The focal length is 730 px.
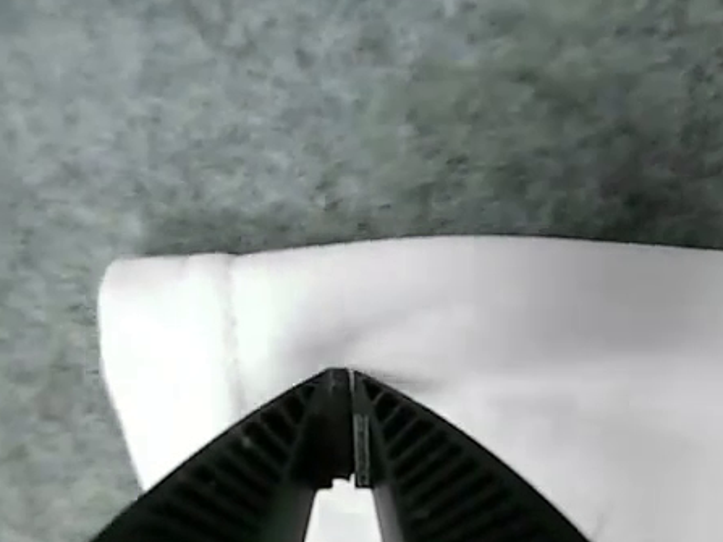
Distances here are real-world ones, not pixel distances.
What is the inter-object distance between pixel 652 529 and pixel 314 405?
0.284 feet

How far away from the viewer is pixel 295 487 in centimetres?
10.8

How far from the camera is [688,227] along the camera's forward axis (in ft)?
0.440

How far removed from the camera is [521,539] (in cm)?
8.9

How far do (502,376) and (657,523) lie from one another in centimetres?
5.0

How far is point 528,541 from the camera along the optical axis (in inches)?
3.51

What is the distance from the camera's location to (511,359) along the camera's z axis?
14.5 cm

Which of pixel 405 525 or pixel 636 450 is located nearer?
pixel 405 525

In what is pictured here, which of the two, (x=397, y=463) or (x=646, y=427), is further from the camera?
(x=646, y=427)

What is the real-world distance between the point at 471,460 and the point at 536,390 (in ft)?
0.151

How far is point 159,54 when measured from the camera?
123mm

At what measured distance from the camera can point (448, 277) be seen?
141 millimetres

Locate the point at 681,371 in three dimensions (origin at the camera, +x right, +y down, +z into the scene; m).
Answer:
(0.063, 0.020, 0.144)

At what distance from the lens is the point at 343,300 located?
14.2 cm

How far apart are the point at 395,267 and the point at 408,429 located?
38mm

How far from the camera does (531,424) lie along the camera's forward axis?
14.8cm

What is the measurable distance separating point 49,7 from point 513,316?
9.7 centimetres

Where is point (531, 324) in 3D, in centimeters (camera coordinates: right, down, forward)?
(3.3, 1.0, 14.3)

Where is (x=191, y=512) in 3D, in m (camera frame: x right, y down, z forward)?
(-0.022, 0.031, 0.095)

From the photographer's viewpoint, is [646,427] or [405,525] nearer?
[405,525]

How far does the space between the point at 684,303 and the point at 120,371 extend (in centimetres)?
11.1
